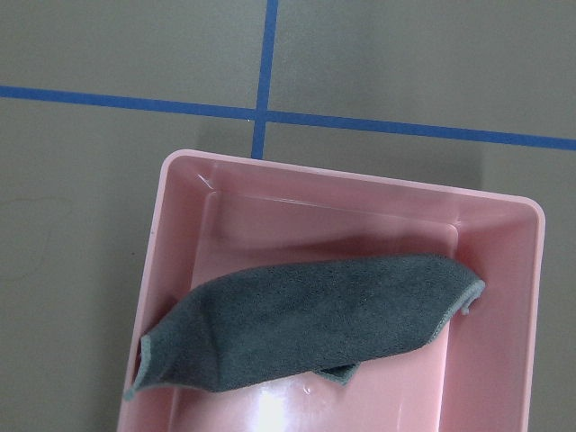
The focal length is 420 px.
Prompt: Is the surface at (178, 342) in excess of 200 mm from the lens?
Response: Yes

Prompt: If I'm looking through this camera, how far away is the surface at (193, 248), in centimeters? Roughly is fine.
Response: About 35 cm

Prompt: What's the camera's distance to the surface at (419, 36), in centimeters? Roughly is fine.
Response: About 38 cm

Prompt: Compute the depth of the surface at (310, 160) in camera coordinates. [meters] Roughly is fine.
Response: About 0.37 m

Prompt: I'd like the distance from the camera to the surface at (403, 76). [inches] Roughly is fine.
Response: About 15 in

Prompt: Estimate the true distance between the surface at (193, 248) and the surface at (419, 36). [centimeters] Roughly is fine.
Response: About 28 cm

